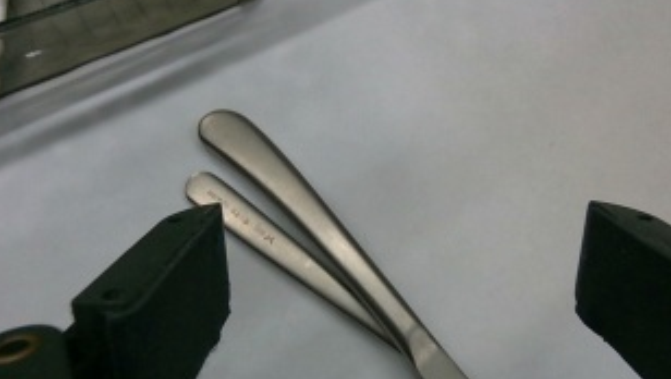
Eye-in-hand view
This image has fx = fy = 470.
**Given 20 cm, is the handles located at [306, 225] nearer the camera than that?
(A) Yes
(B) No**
A

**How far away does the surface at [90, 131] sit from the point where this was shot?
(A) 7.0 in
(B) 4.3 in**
A

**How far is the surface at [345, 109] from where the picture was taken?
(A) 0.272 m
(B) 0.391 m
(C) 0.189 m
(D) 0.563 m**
C

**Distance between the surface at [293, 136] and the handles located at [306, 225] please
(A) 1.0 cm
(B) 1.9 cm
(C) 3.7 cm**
C

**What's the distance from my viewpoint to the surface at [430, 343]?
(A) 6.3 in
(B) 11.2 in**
A

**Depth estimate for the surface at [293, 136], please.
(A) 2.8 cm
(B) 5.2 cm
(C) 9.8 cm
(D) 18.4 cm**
D

